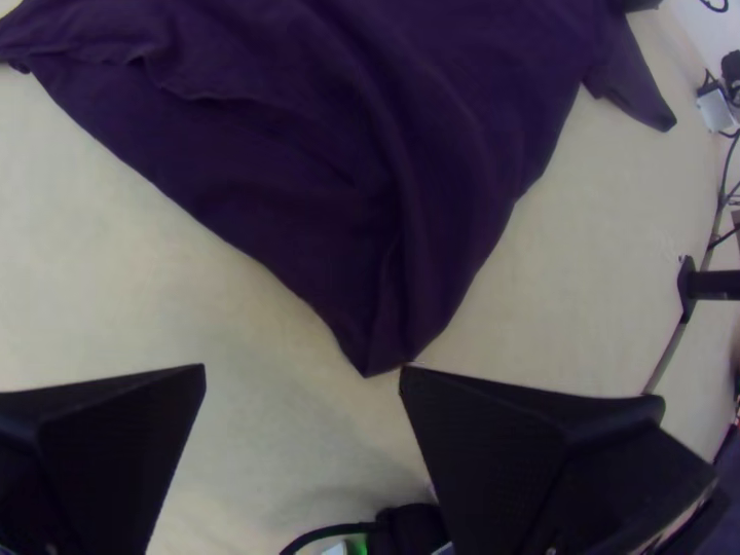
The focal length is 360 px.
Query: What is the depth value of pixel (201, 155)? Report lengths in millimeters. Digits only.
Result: 168
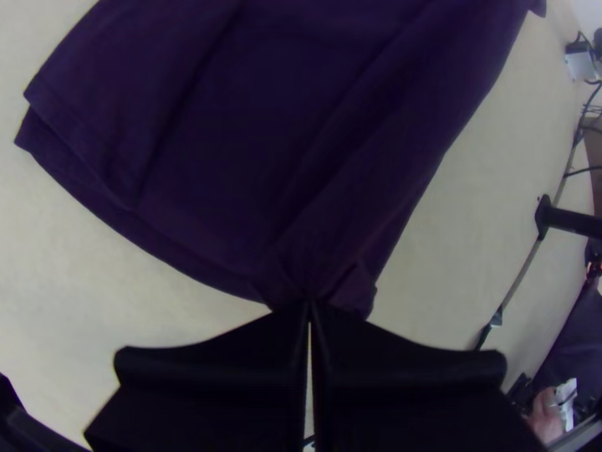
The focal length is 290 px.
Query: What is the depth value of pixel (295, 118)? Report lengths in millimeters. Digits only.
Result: 174
